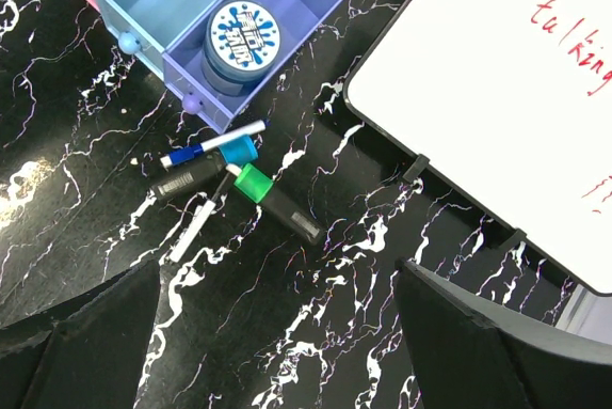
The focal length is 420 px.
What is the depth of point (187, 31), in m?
0.34
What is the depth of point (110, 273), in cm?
38.9
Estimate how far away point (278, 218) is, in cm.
41.6
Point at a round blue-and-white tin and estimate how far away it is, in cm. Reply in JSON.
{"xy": [243, 41], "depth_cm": 35.1}
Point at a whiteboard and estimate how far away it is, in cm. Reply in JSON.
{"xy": [484, 80], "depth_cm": 39.2}
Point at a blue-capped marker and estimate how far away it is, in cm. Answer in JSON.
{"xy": [188, 153], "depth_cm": 39.7}
